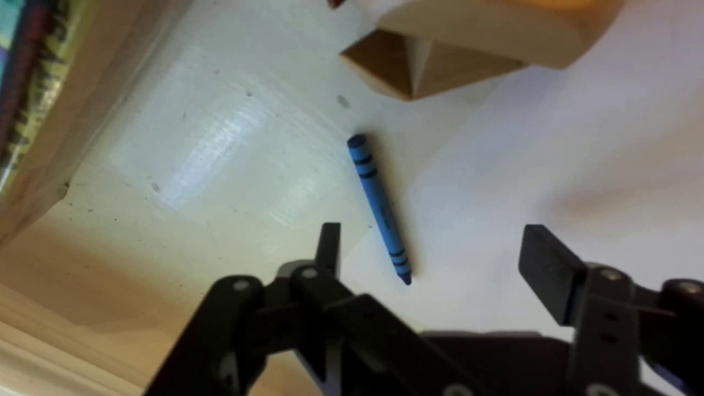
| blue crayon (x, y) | (379, 204) |
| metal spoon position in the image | Not found |
